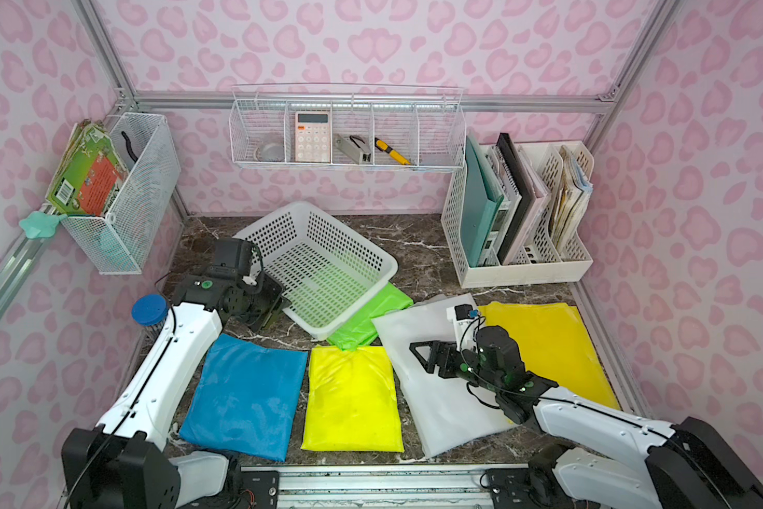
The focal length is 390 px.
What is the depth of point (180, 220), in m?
1.26
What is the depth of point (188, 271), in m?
1.10
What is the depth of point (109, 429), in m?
0.41
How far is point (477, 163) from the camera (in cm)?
90.4
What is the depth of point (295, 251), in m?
1.03
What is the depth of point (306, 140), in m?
0.97
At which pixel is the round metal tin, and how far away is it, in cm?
(266, 151), 95.4 cm
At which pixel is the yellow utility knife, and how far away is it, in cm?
(379, 143), 100.6 cm
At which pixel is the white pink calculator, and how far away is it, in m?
(313, 133), 0.966 m
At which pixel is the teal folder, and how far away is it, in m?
(482, 201), 0.834 m
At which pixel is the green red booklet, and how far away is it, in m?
(92, 168), 0.744 m
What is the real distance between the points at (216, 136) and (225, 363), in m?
0.60
